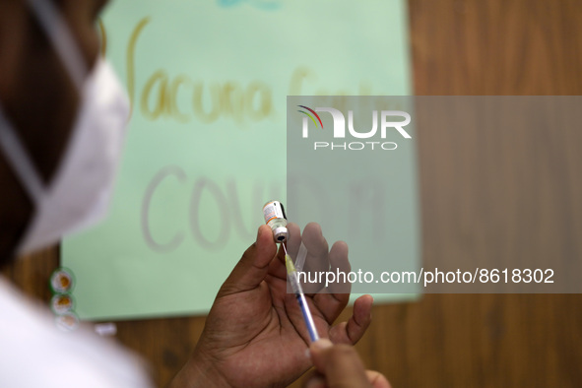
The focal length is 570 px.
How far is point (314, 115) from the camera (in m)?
0.518
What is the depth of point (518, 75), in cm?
60.7
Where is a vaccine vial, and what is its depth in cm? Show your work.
Location: (276, 220)
Edges: (270, 201), (283, 241)
Span in pixels = √((283 − 270)² + (241 − 201)²) = 42 px
Real span ≈ 3.2 cm
Distance = focal length × real span / span in pixels = 570 × 3.2 / 42 = 43.4 cm
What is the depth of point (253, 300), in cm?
44.0
